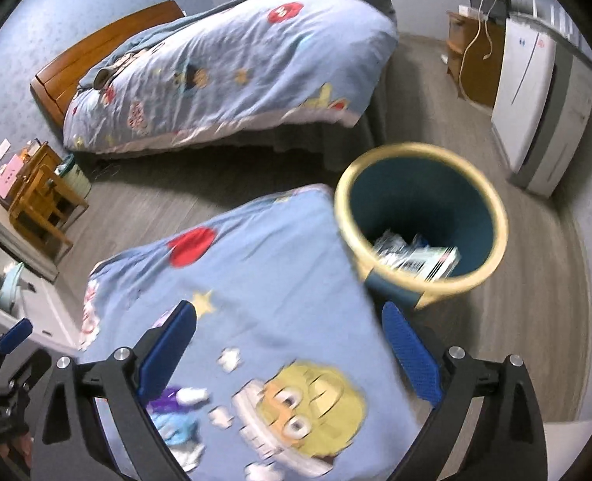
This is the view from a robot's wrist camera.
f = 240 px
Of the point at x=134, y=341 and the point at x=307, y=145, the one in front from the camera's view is the point at x=134, y=341.
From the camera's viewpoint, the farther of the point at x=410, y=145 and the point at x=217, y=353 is the point at x=410, y=145.
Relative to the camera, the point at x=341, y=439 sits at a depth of 18.7cm.
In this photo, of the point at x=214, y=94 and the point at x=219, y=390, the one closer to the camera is the point at x=219, y=390.
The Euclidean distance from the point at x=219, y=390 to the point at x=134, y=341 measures 17.2cm.
